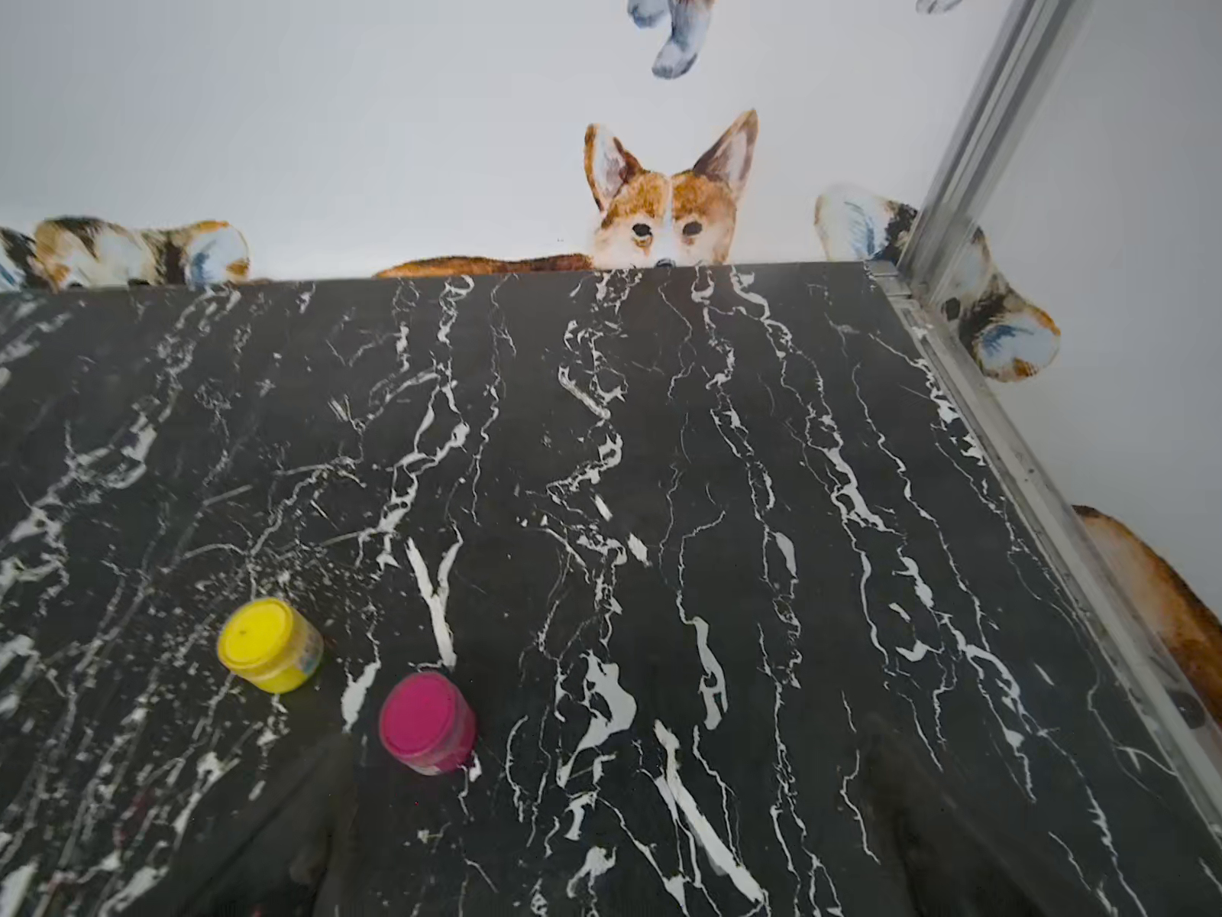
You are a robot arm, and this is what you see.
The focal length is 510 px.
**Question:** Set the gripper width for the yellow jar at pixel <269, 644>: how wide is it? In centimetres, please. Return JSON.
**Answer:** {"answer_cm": 4.5}

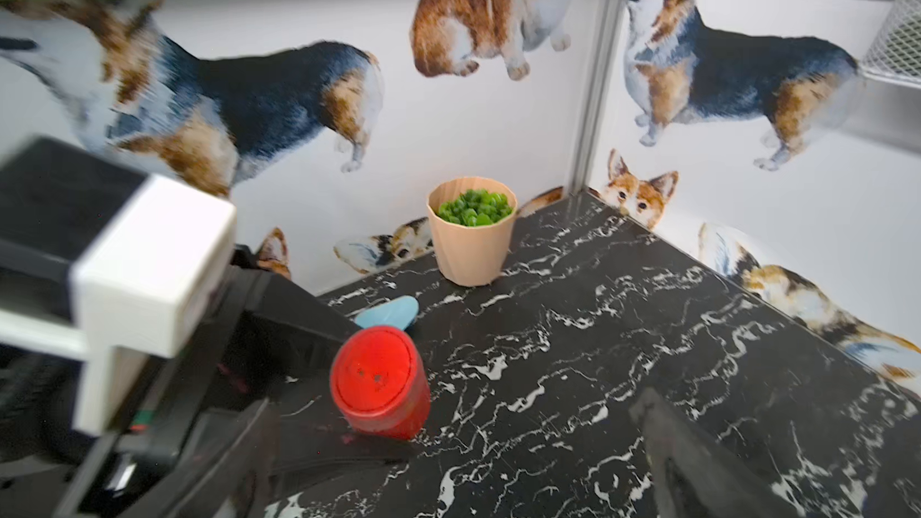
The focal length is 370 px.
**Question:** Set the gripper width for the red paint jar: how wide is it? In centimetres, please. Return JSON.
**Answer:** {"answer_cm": 3.3}

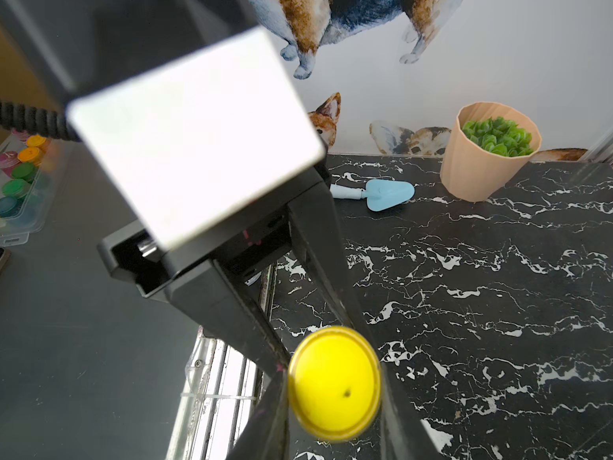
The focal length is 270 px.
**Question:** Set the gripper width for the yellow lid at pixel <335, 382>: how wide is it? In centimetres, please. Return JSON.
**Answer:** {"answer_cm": 3.0}

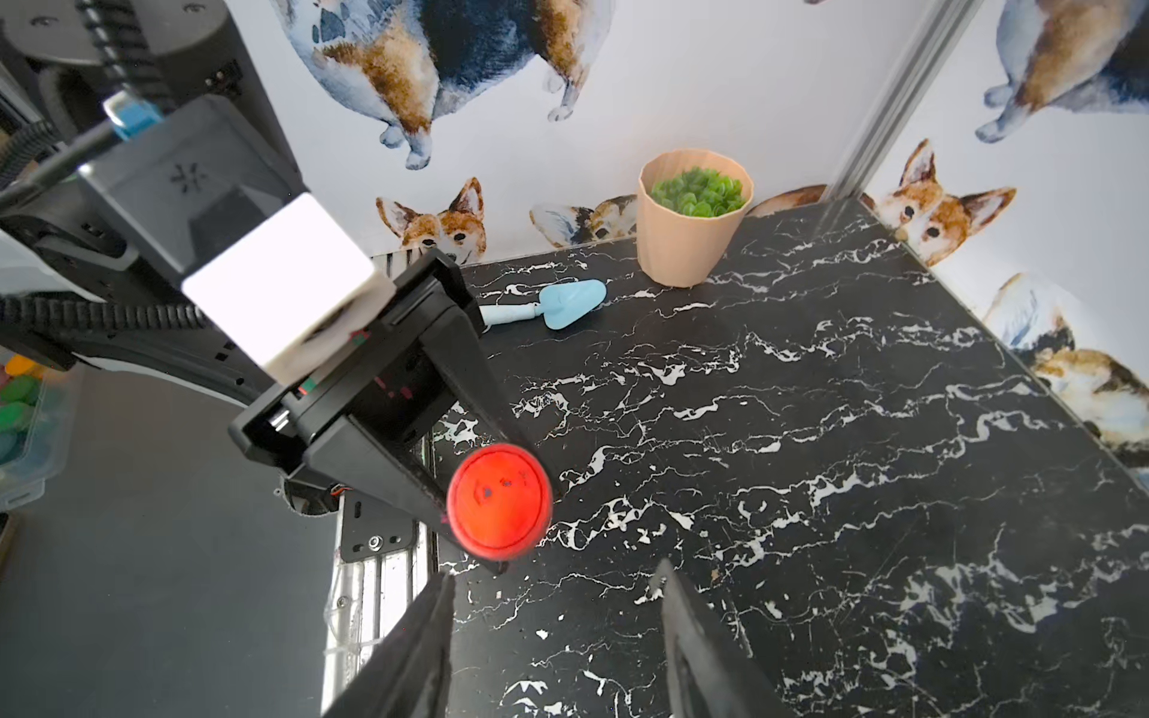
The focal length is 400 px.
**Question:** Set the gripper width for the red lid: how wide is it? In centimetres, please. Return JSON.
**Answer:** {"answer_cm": 3.3}

